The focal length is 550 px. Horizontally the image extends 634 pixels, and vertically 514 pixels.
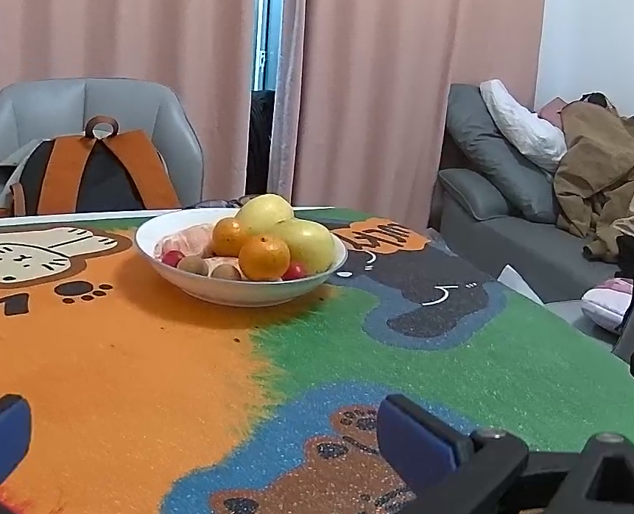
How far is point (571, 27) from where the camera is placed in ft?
8.07

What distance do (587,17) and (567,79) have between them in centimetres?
35.3

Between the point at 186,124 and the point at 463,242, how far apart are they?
150.1 centimetres

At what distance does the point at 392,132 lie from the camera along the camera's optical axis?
213.9 cm

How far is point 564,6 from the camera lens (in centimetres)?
248.3

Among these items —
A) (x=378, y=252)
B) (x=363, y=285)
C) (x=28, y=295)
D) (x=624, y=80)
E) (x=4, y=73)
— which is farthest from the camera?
(x=624, y=80)

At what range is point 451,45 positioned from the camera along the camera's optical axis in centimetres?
217.4

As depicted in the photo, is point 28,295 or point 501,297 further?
point 501,297

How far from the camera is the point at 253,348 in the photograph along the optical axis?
0.41 meters

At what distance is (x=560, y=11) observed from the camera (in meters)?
2.51

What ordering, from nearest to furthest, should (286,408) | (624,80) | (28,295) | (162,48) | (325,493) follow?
1. (325,493)
2. (286,408)
3. (28,295)
4. (162,48)
5. (624,80)

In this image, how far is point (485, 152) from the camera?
2246mm

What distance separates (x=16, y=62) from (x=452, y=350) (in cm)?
153.3

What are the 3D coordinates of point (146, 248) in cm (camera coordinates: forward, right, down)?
(48.2, -15.4, -0.8)

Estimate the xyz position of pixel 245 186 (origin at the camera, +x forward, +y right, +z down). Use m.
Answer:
(1.983, -0.258, -0.259)

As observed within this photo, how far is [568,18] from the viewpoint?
2.47m

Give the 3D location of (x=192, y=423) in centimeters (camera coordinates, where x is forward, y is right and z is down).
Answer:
(31.7, -7.4, 10.2)

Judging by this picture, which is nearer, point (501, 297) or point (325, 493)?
point (325, 493)

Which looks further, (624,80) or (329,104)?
(624,80)

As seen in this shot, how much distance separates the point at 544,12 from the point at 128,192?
8.115 ft

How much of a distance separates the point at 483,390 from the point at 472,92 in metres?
2.21

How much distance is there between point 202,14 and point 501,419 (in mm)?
1630

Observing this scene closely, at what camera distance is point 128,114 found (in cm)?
101.8
